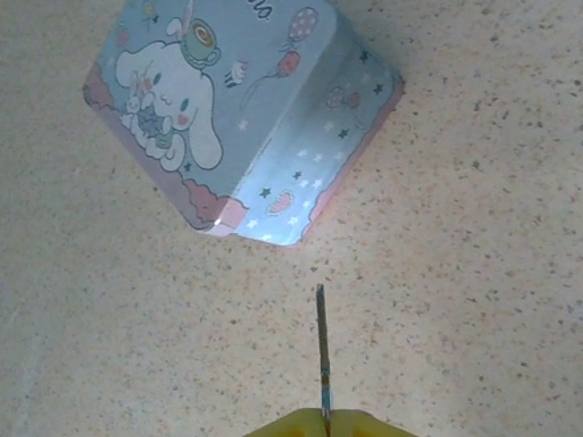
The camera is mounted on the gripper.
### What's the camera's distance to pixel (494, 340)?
23.8 centimeters

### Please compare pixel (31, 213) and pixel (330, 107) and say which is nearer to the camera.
Pixel (330, 107)

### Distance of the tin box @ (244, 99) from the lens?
26.3 centimeters

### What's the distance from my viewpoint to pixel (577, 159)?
23.2 centimeters

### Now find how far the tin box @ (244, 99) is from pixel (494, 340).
16.9 centimeters

